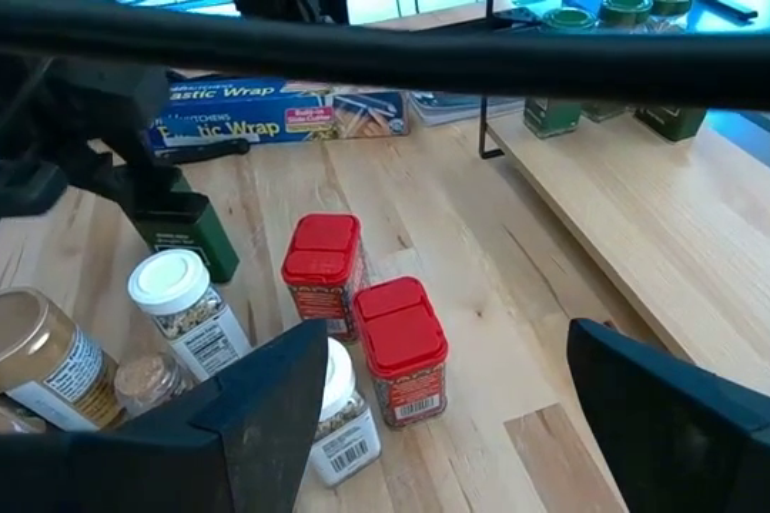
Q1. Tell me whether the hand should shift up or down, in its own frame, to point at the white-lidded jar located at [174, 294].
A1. Down

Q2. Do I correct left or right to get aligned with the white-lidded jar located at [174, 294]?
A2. Left

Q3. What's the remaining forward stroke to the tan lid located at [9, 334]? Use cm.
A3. 12.7 centimetres

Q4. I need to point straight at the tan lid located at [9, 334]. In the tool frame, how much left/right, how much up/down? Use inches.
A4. Left 9.1 inches and down 2.8 inches

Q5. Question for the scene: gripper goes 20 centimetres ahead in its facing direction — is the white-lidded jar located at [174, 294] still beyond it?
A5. No

